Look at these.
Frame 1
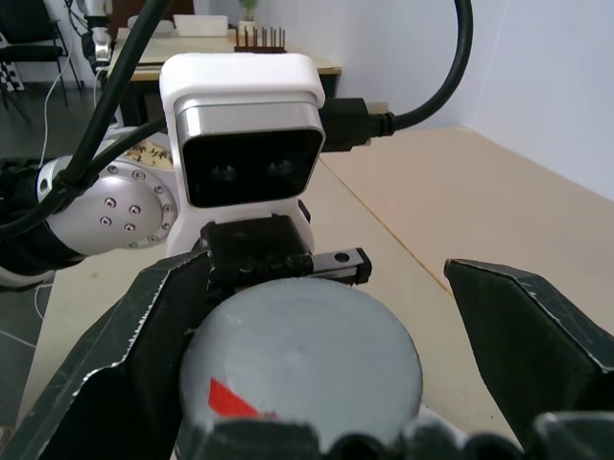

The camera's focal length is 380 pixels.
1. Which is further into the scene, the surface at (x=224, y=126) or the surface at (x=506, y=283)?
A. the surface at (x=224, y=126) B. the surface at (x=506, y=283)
A
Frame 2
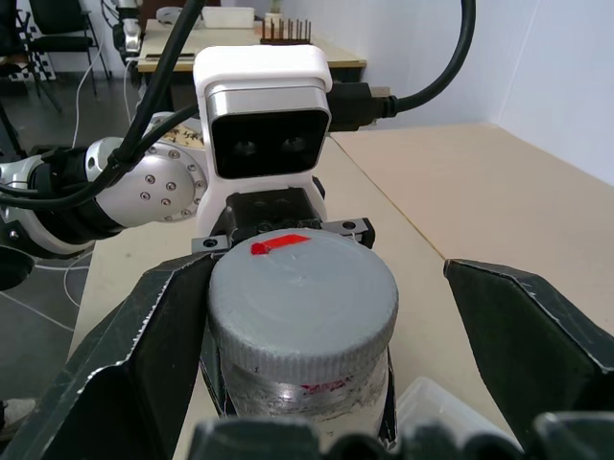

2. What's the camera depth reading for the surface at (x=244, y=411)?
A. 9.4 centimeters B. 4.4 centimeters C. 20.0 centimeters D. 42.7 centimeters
A
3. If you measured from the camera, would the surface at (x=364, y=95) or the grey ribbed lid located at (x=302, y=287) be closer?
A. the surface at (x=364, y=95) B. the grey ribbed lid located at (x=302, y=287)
B
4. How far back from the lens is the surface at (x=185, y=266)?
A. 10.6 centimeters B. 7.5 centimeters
B
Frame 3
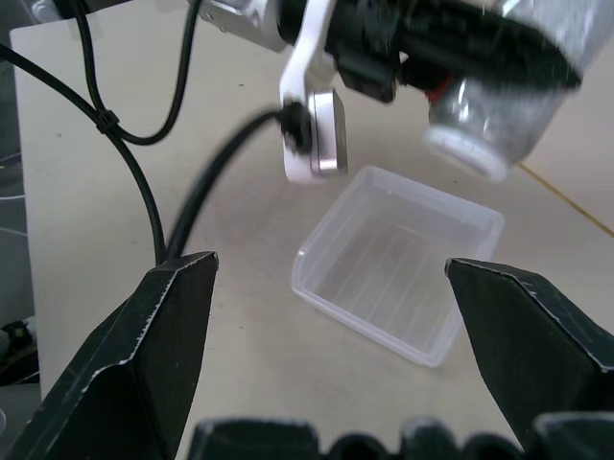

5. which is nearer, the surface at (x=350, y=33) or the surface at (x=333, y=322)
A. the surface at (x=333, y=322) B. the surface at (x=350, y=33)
B
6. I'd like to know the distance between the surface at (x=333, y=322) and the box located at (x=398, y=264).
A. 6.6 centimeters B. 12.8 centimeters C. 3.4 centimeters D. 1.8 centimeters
A
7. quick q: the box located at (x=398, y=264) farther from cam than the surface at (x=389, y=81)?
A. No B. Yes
B
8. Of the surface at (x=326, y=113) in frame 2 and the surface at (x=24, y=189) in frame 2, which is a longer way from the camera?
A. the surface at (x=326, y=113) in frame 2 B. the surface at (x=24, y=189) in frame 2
B
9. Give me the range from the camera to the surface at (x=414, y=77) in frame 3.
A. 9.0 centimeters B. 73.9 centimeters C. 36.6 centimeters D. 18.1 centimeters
D
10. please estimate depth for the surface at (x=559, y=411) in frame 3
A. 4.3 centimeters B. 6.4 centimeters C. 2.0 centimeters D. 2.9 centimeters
B
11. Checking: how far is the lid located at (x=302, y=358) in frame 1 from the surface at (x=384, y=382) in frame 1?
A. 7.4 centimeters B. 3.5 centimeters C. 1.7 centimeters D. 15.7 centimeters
C
